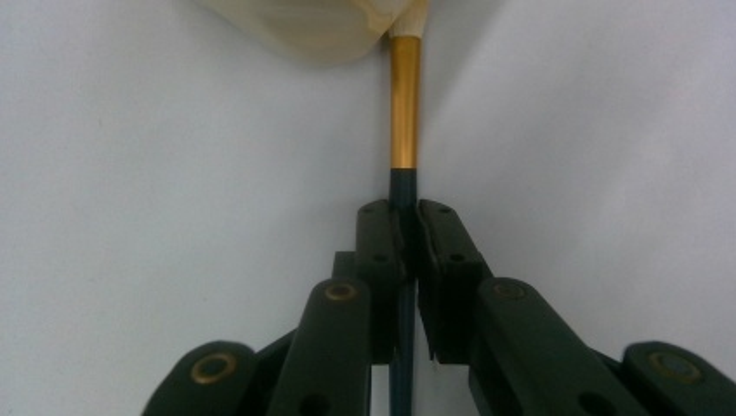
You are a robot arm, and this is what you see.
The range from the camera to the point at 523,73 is 11 cm.
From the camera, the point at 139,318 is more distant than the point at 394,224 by 2 cm.
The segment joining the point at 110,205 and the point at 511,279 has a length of 11 cm.
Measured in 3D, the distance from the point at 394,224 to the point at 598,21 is 8 cm.
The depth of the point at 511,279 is 7 cm.
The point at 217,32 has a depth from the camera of 10 cm.
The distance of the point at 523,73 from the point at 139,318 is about 13 cm.
